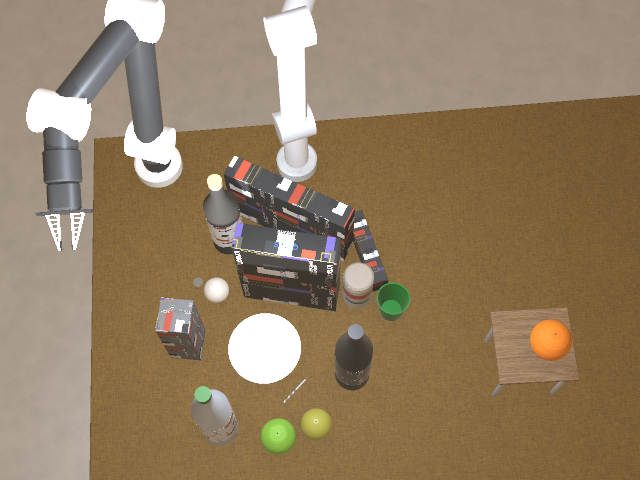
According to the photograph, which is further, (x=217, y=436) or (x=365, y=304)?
(x=365, y=304)

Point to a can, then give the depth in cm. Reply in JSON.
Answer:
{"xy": [357, 285], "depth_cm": 193.9}

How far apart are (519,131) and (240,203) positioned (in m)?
0.711

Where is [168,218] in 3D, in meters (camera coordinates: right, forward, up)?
(-0.357, 2.140, 0.051)

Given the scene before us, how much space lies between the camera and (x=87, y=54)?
1.756 meters

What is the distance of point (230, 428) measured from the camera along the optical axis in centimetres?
184.5

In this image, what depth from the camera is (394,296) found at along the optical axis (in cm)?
203.4

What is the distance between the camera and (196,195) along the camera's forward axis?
2.163 m

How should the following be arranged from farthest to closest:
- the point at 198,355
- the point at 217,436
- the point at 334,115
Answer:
the point at 334,115 > the point at 198,355 > the point at 217,436

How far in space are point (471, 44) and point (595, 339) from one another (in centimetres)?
136.0

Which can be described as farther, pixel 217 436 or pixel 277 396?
pixel 277 396

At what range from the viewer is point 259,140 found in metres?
2.221

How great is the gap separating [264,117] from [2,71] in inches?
35.25

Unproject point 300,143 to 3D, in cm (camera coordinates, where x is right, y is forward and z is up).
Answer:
(-4.4, 204.7, 21.8)

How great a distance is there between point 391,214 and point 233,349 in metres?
0.489

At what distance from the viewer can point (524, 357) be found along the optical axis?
6.022 ft

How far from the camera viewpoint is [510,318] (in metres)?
1.868

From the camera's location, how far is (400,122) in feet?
7.340
